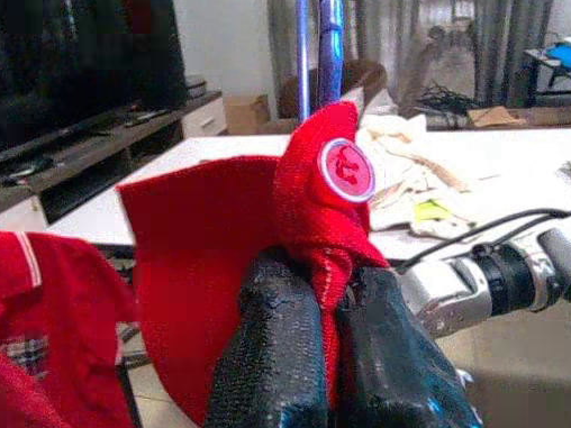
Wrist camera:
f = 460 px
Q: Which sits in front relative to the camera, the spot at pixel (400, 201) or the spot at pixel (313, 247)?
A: Closer: the spot at pixel (313, 247)
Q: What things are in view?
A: A red cloth with a round button, black gripper fingers, a white table, a pile of light cloth, a robot arm, a TV on a stand, a cardboard box and curtains.
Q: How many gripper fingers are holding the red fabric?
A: Two gripper fingers are holding it.
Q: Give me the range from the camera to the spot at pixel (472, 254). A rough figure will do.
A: It's about 393 millimeters away.
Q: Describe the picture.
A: A black two-fingered gripper pinches a piece of red fabric with a round red button on it, in a room with a white table and another robot arm.
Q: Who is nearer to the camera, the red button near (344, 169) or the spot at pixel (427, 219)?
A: The red button near (344, 169), it seems.
